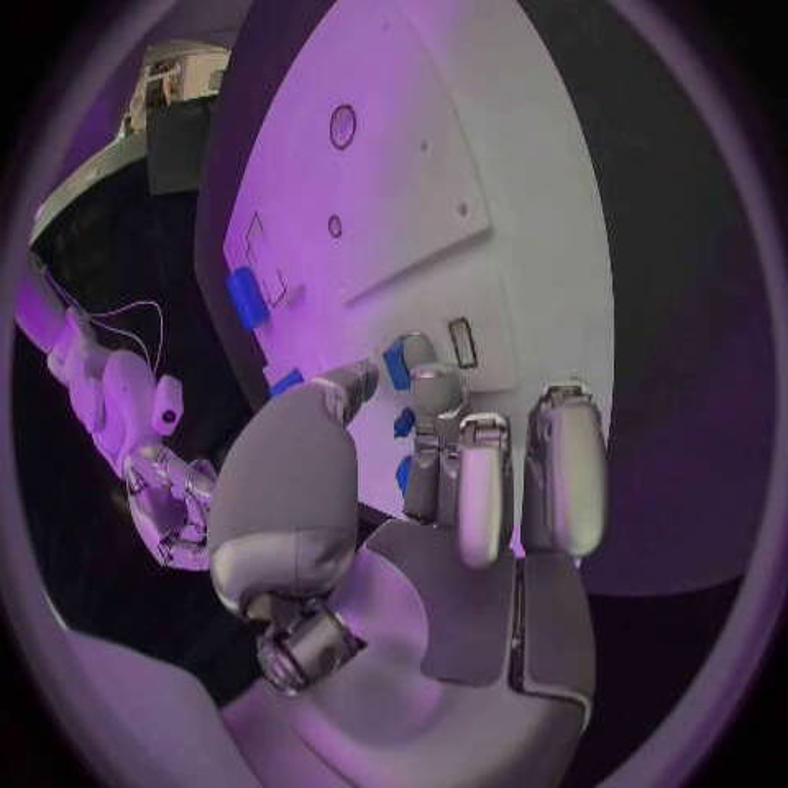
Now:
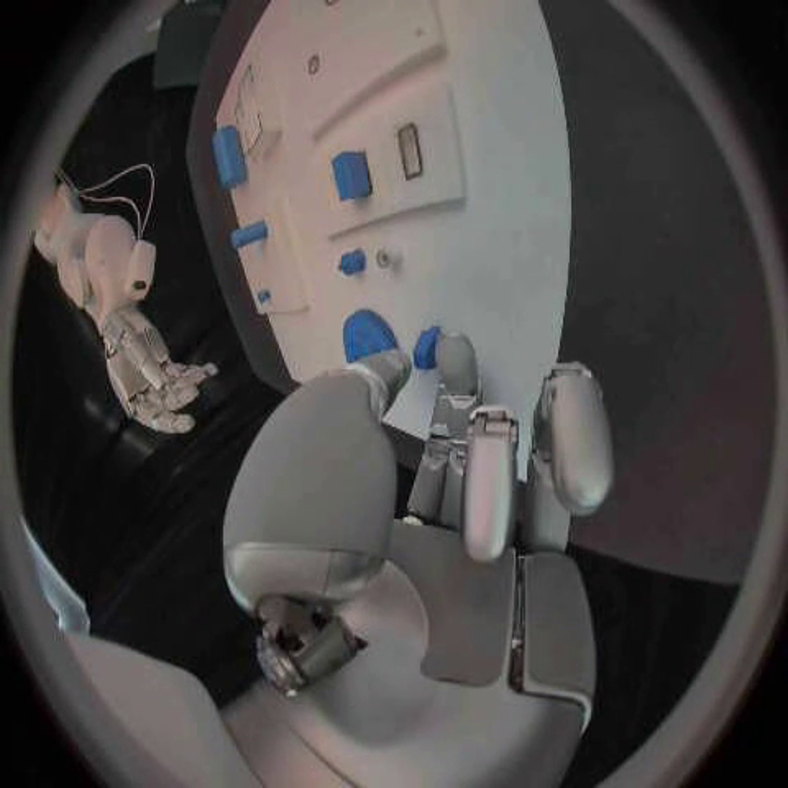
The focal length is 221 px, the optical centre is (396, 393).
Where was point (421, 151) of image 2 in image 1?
[474, 345]
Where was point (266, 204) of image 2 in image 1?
[298, 354]
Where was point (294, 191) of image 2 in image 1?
[330, 351]
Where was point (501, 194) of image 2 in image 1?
[550, 376]
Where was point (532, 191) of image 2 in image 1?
[578, 371]
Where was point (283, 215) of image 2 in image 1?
[320, 369]
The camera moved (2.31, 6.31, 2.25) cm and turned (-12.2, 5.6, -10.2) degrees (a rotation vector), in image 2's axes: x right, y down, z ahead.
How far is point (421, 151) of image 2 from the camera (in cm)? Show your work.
Match in image 1: (474, 345)
Lens distortion: too large to triangulate
Estimated depth ≈ 8.8 cm
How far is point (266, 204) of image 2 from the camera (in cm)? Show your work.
Match in image 1: (298, 354)
Lens distortion: too large to triangulate
Estimated depth ≈ 18.6 cm
